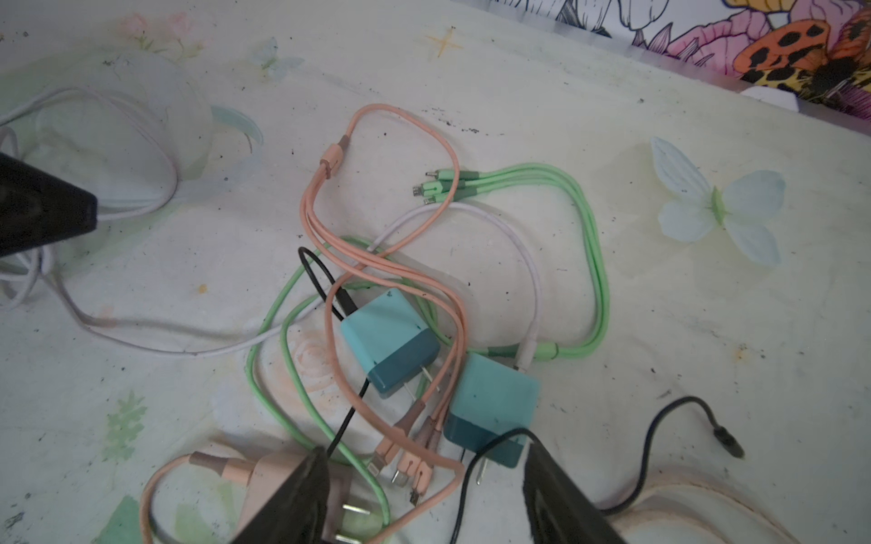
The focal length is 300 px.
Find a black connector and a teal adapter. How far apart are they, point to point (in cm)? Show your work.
Black connector: pixel (721, 433), depth ≈ 17.5 cm
Teal adapter: pixel (394, 344), depth ≈ 16.4 cm
Offset across the image ≈ 19.4 cm
Depth offset = 17.5 - 16.4 = 1.1 cm
Total distance = sqrt(offset across the image^2 + depth offset^2) = sqrt(19.4^2 + 1.1^2) = 19.4 cm
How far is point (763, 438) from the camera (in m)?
0.186
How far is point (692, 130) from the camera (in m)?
0.250
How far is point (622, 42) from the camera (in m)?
0.298
